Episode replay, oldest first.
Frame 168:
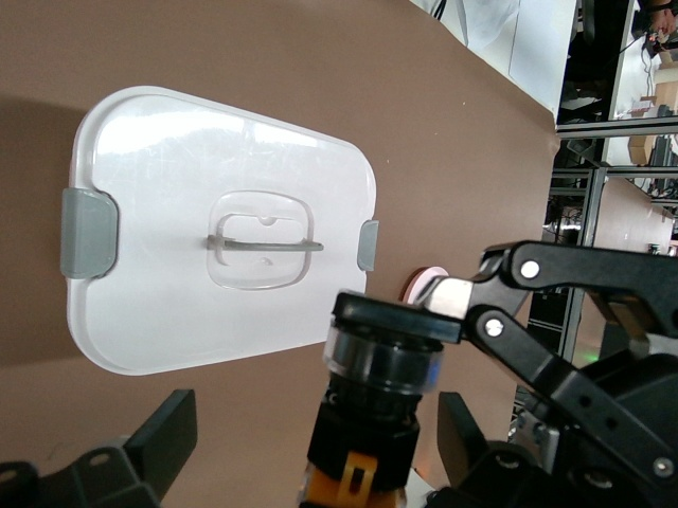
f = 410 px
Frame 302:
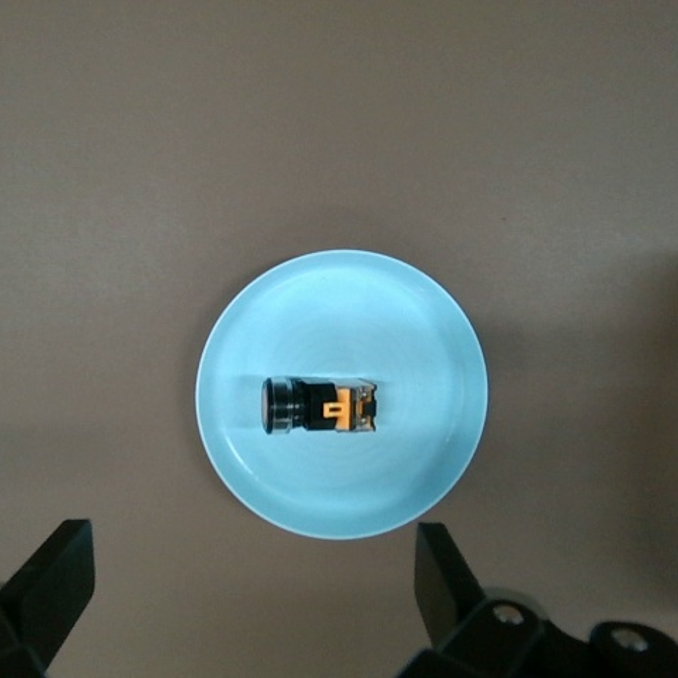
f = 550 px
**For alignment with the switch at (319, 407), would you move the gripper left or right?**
Right

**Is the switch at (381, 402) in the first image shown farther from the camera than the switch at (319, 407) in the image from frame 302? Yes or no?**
No

